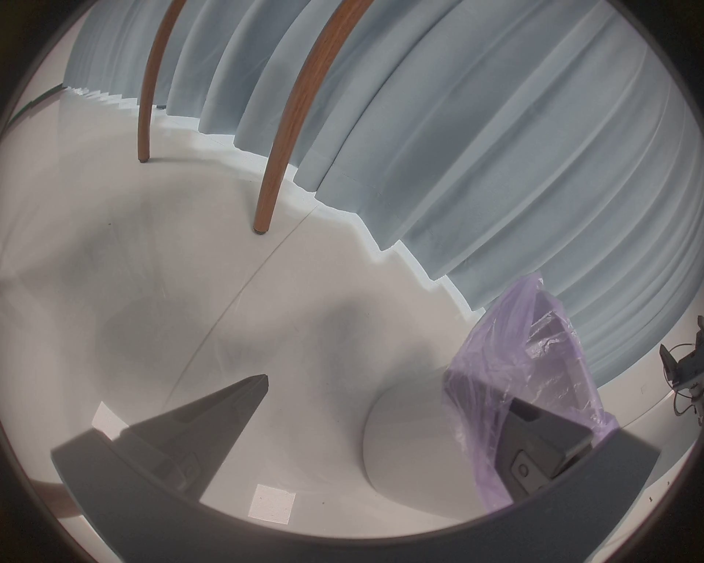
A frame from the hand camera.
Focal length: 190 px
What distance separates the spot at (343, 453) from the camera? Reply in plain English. The picture puts the spot at (343, 453) at a depth of 179 millimetres.
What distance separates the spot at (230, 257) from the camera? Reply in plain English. The picture puts the spot at (230, 257) at a depth of 254 millimetres.
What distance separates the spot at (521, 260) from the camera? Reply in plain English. The picture puts the spot at (521, 260) at a depth of 428 millimetres.
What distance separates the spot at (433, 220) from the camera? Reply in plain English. The picture puts the spot at (433, 220) at a depth of 470 millimetres.
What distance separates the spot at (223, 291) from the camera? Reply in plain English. The picture puts the spot at (223, 291) at a depth of 222 millimetres.
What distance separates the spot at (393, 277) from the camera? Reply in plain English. The picture puts the spot at (393, 277) at a depth of 460 millimetres.
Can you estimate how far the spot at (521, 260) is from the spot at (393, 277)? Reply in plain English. The spot at (521, 260) lies at a distance from the spot at (393, 277) of about 387 millimetres.
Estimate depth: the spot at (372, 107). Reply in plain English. Seen from the camera, the spot at (372, 107) lies at a depth of 262 millimetres.
